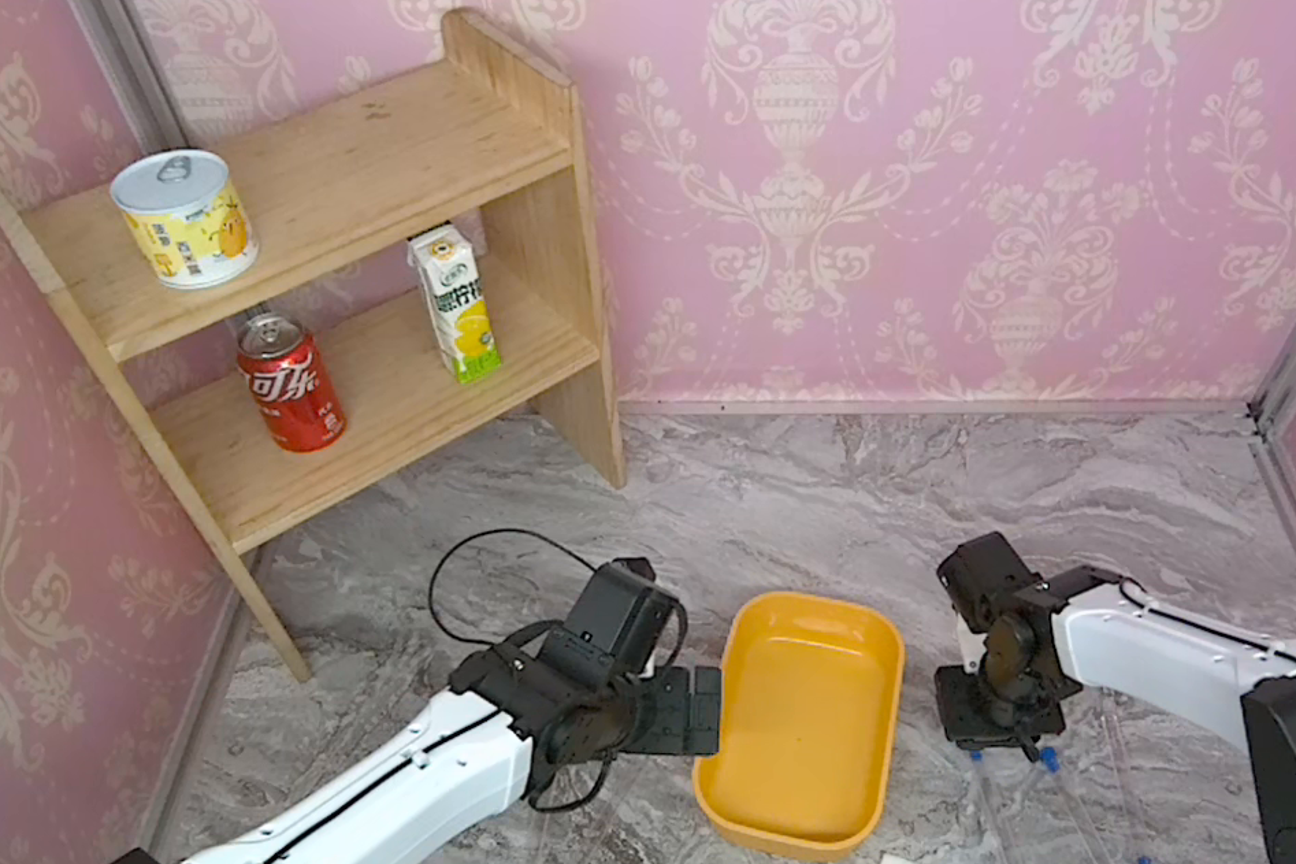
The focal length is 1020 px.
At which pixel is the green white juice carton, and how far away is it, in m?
(445, 262), 0.867 m
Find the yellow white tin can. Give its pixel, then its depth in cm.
(185, 210), 67.3 cm
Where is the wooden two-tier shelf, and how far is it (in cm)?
(282, 310), 115.6 cm
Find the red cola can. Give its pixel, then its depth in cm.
(281, 358), 82.1 cm
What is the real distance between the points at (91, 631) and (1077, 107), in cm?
101.0
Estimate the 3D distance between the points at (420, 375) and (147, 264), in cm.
28.9
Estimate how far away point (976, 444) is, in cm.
120.3
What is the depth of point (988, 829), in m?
0.905
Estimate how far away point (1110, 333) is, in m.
1.179
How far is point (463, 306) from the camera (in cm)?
89.6
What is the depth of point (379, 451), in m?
0.909
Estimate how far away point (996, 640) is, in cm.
74.1
